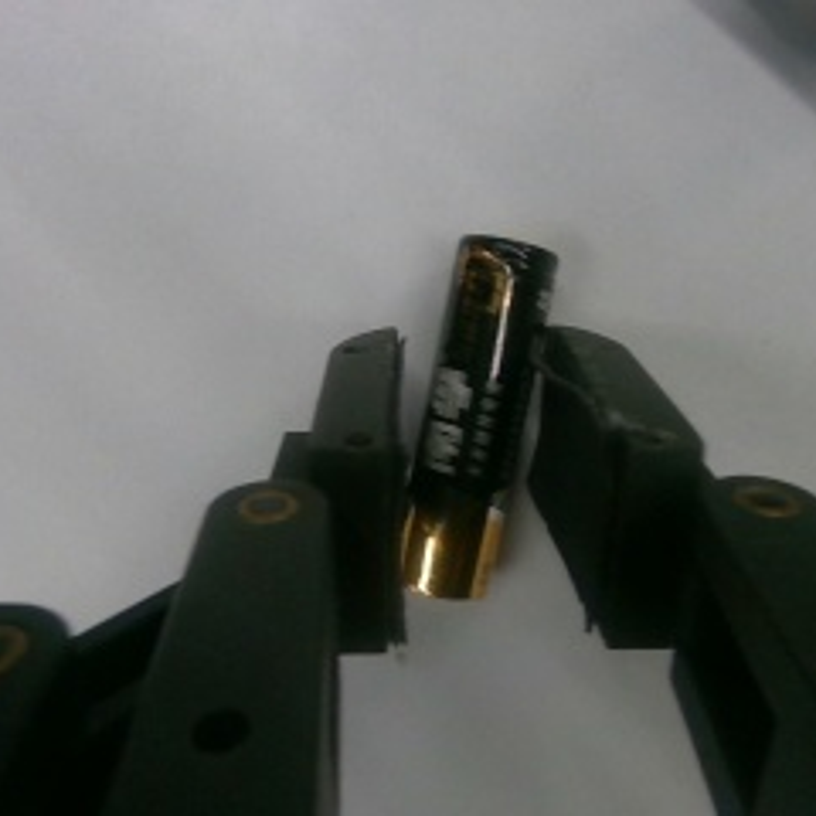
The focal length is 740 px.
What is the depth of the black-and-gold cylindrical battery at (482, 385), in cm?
9.9
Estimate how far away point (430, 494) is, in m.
0.100
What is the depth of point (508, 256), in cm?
9.7
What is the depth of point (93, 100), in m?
0.117
